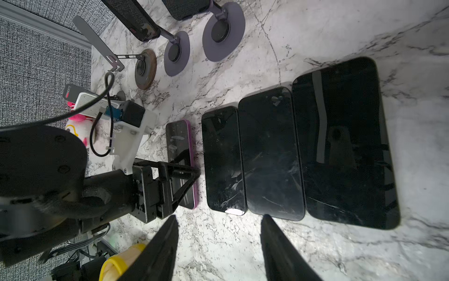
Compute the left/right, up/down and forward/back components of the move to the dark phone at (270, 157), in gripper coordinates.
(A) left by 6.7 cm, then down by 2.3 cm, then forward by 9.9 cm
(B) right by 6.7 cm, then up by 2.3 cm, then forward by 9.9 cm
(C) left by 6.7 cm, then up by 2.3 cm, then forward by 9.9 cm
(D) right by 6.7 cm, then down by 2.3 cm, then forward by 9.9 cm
D
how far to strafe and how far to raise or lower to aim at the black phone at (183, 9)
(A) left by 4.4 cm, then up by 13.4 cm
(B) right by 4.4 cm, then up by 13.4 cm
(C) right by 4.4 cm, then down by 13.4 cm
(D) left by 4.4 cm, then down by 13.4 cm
A
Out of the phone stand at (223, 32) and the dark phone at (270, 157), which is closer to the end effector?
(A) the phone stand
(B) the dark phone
B
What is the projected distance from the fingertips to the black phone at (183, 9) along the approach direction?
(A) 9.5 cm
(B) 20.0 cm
B
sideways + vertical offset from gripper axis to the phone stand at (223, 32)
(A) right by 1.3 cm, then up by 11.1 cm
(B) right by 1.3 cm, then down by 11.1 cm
A
